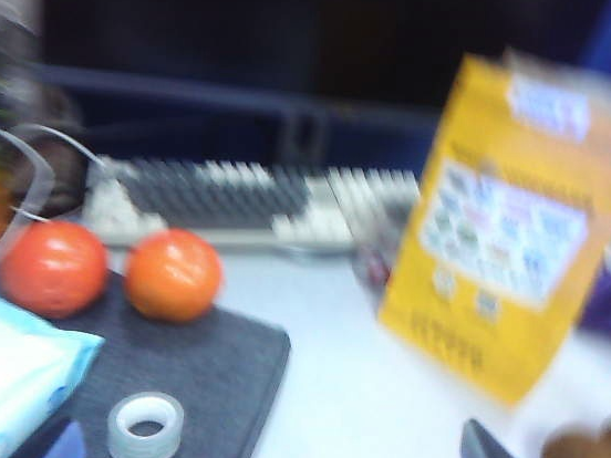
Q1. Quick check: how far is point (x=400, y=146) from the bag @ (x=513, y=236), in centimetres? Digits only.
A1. 39.4

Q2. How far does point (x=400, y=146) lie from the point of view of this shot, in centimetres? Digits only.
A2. 76.3

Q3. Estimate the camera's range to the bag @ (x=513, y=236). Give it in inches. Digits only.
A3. 15.5

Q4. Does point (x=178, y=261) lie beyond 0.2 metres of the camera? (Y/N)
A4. Y

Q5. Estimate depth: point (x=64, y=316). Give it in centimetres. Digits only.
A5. 40.4

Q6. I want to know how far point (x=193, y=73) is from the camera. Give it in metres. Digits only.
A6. 0.499

